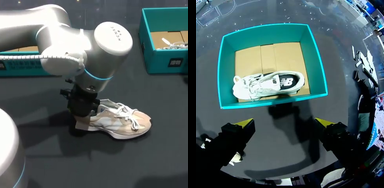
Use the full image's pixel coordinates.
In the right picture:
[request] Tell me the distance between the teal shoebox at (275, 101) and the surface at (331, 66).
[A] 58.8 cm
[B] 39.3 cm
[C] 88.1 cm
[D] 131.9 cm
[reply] [B] 39.3 cm
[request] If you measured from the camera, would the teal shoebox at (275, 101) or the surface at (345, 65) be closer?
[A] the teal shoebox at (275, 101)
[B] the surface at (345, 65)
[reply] [A] the teal shoebox at (275, 101)
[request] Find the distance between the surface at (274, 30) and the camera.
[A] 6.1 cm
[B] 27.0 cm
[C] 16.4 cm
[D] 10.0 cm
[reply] [B] 27.0 cm
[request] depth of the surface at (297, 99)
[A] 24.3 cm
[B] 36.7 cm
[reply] [A] 24.3 cm
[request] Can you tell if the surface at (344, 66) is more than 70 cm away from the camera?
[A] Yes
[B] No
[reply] [A] Yes
